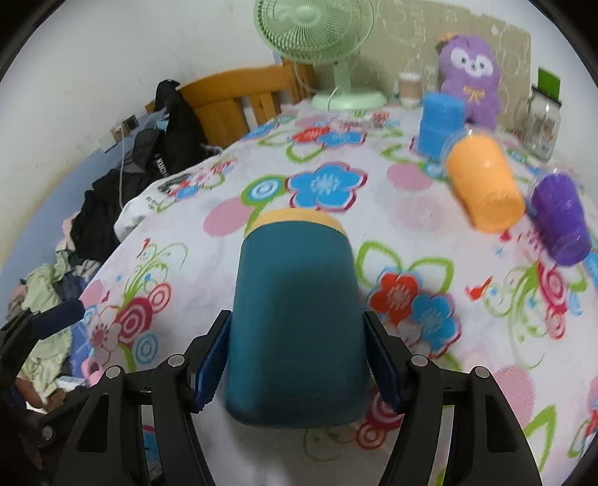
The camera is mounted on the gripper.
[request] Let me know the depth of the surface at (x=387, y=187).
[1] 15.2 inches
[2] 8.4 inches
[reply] [2] 8.4 inches
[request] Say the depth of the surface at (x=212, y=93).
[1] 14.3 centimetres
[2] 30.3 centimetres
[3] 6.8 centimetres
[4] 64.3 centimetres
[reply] [4] 64.3 centimetres
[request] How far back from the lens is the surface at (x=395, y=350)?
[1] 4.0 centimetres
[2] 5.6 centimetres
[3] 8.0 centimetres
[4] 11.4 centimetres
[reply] [3] 8.0 centimetres
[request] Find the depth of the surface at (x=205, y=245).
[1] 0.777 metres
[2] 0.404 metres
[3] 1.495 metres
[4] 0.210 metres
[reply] [4] 0.210 metres
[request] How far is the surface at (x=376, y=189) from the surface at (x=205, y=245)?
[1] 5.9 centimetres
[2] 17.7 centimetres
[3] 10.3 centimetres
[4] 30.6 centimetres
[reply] [2] 17.7 centimetres
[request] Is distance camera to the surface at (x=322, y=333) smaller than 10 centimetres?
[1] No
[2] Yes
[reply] [2] Yes
